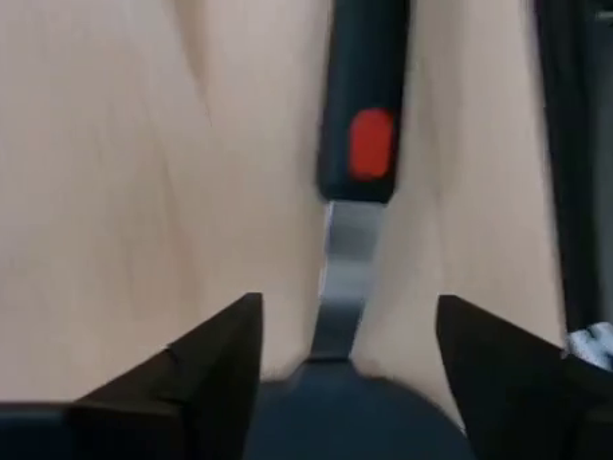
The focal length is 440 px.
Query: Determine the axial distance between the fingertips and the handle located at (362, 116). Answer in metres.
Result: 0.044 metres.
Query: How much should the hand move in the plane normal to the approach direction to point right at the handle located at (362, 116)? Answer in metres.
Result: 0.006 metres right; 0.047 metres up.
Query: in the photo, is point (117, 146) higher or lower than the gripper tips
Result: Higher.
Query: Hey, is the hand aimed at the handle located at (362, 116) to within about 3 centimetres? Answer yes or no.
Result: No.
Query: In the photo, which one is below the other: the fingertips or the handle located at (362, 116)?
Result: The fingertips.
